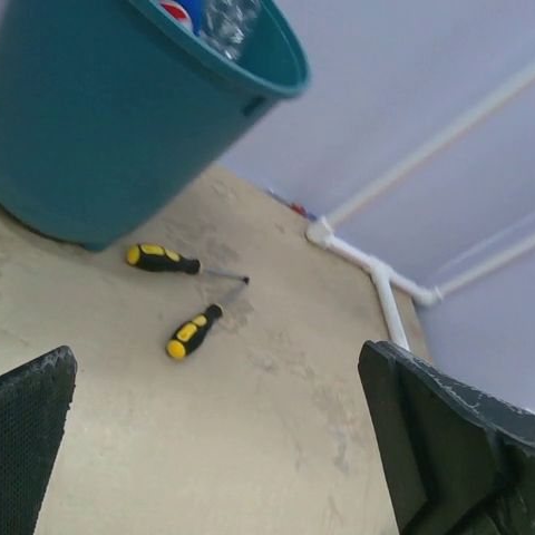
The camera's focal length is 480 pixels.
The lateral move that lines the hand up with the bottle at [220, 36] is 2.2 cm left.
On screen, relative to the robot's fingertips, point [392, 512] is lower.
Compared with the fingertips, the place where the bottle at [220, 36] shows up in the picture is higher.
